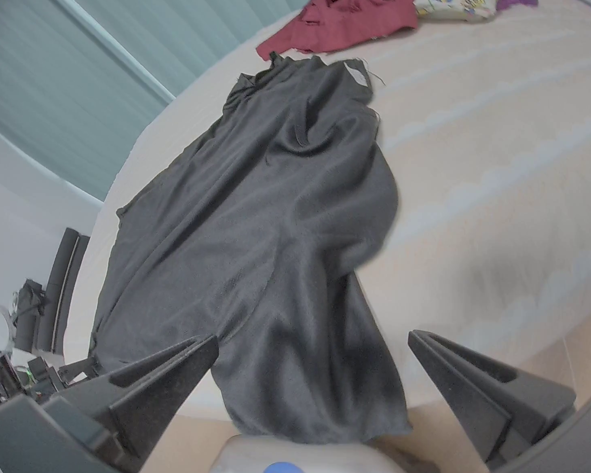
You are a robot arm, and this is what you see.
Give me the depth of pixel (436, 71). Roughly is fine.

159 mm.

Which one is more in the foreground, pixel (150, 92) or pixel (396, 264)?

Pixel (396, 264).

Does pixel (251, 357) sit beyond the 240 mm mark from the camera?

No.

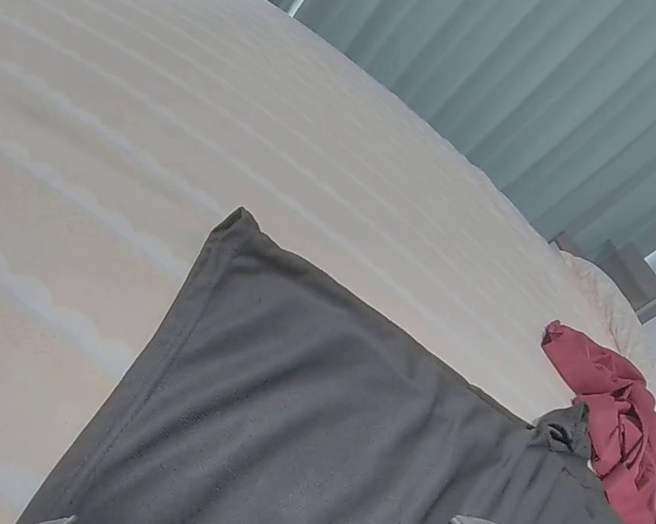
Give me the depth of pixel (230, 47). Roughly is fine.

594 mm.

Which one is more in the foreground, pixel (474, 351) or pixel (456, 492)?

Pixel (456, 492).

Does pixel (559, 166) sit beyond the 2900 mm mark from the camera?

No.

